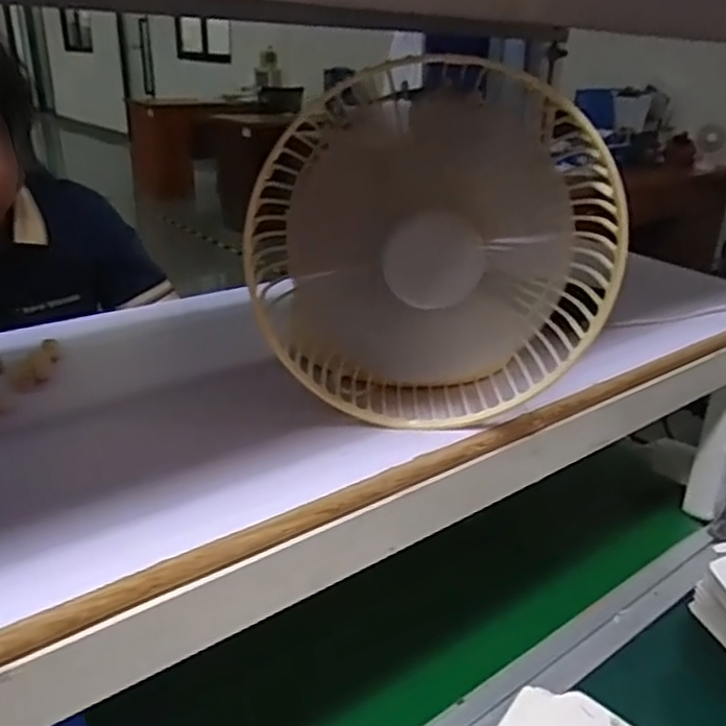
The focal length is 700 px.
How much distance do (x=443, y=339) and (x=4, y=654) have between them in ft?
0.930

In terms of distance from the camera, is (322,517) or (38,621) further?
(322,517)

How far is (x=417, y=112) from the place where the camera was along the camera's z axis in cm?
37.7

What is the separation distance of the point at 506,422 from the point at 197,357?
20.7cm

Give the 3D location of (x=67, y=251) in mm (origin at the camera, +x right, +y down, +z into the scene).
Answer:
(-390, -146, 941)

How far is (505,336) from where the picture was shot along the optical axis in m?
0.435

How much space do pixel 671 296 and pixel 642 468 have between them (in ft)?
0.618

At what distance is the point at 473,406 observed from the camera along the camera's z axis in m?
0.419

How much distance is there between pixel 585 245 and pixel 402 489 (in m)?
0.170

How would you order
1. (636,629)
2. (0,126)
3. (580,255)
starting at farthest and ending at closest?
1. (0,126)
2. (636,629)
3. (580,255)

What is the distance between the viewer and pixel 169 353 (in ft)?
1.543

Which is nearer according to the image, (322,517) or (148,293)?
(322,517)

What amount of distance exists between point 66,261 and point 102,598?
2.480 ft

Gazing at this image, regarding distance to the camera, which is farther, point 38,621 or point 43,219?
point 43,219

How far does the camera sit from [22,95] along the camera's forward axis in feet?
2.834

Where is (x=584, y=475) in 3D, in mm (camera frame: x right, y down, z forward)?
(250, 127, 781)

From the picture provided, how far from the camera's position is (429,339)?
1.441ft

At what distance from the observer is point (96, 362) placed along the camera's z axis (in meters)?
0.457

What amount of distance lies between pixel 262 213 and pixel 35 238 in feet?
2.157

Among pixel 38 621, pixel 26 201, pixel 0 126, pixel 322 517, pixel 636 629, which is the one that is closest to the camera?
pixel 38 621

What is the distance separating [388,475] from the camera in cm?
36.7

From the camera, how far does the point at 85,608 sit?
27.8cm

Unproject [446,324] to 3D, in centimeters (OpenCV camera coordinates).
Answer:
(5.3, -2.4, 43.7)
